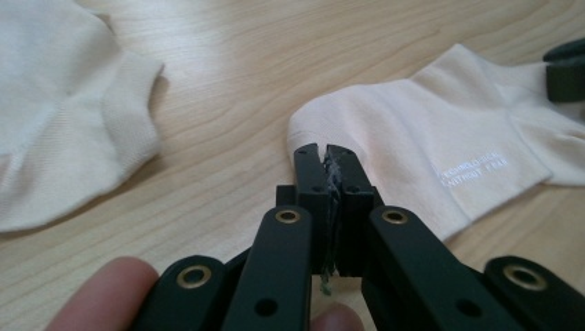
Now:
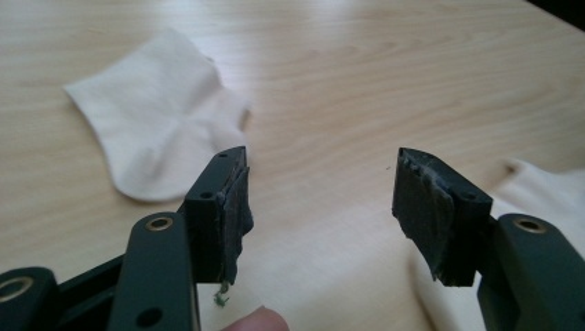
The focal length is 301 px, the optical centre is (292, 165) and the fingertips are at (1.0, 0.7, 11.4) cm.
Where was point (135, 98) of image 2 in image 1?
out of view
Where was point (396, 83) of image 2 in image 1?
[359, 17]
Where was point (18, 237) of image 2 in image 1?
out of view
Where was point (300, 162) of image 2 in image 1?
[236, 137]
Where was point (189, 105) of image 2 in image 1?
[70, 81]
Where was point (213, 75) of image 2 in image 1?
[102, 34]
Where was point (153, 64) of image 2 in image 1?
[9, 28]
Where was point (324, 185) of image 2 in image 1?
[270, 164]
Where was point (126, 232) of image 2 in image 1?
out of view
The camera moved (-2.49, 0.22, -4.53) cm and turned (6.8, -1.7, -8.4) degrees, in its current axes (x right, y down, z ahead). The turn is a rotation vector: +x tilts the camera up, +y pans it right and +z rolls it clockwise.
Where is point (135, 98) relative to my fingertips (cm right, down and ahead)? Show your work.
In image 1: out of view, so can't triangulate
Depth by eye ≈ 17.6 cm
Right of the camera = (x - centre x) × depth / focal length = (135 - 292) × 17.6 / 301 = -9.2 cm
Down from the camera = (y - centre y) × depth / focal length = (98 - 165) × 17.6 / 301 = -3.9 cm
From the fingertips = (right, down, depth) - fingertips = (-9.2, -3.9, 17.6) - (1.0, 0.7, 11.4) = (-10.2, -4.6, 6.2) cm
Would the fingertips close on that exact spot? no
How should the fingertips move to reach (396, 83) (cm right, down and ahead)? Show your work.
In image 1: (359, 17)
Lens distortion: small
With the camera's turn undone = (359, 17) rotated by (-6.8, 1.7, 8.4) degrees = (383, 69)
Shift in y = 69 - 83 = -14 px
Pixels from centre = 69 - 165 = -96 px
Depth = (focal length × move down - pixels from centre × move ahead) / shift = (301 × 0.22 - (-96) × (-4.53)) / (-14) = (66.22 - 434.88) / (-14) = -368.66 / (-14) = 26.3 cm
Right of the camera = (x - centre x) × depth / focal length = (396 - 292) × 26.3 / 301 = 9.1 cm
Down from the camera = (y - centre y) × depth / focal length = (83 - 165) × 26.3 / 301 = -7.2 cm
From the fingertips = (right, down, depth) - fingertips = (9.1, -7.2, 26.3) - (1.0, 0.7, 11.4) = (8.1, -7.9, 14.9) cm
Would the fingertips close on that exact spot? no
